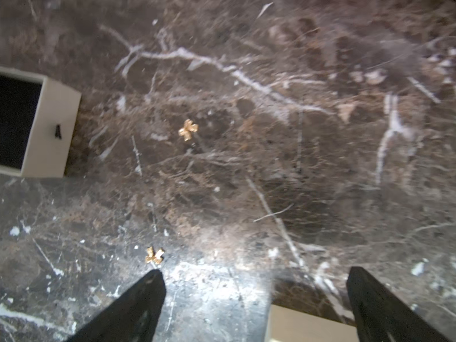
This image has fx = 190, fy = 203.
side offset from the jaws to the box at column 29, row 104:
left: 7.1 in
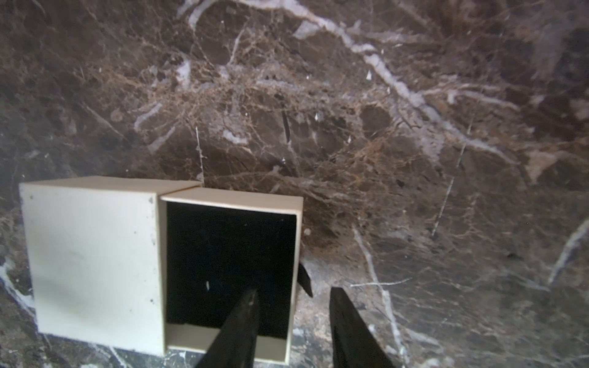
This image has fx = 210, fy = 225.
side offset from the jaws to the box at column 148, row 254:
left: 2.7 in
